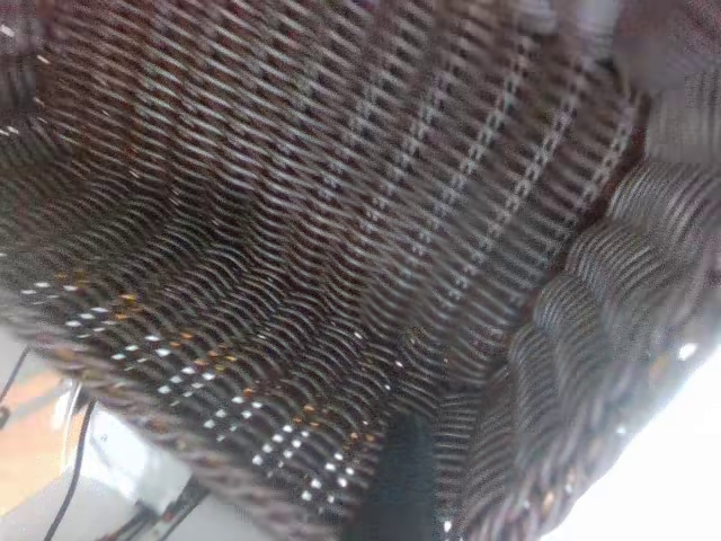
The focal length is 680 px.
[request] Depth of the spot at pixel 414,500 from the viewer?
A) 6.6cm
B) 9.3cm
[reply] B)
